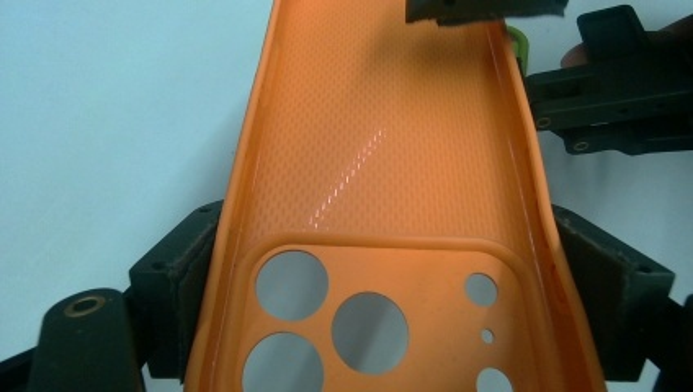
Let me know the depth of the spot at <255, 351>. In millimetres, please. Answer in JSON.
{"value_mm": 155}
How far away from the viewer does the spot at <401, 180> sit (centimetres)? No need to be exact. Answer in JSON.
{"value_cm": 10}
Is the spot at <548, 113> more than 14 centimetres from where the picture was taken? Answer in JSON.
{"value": false}
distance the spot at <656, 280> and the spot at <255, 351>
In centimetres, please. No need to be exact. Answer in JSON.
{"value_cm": 14}
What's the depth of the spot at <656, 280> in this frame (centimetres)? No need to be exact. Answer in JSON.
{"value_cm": 6}
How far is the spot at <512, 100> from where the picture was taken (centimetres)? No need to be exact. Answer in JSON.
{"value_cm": 11}
